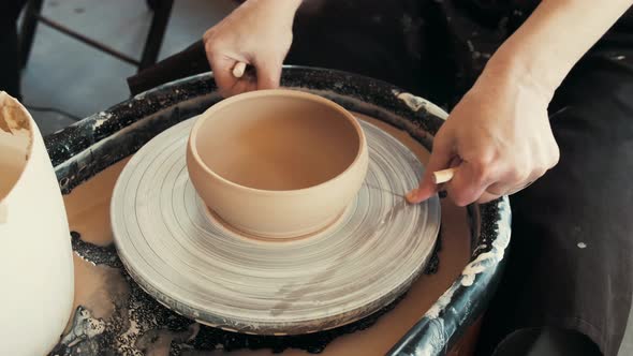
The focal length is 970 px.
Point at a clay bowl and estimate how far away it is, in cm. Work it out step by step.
Pixel: (277, 162)
Edges: (187, 160), (367, 164)
Span in the image = sqrt((367 - 187)**2 + (164 - 160)**2) = 180 px
Real span ~ 16.5 cm
Distance = focal length * real span / span in the image = 970 * 16.5 / 180 = 88.9 cm
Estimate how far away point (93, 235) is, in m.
0.87
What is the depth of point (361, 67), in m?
1.14
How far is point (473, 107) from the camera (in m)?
0.83
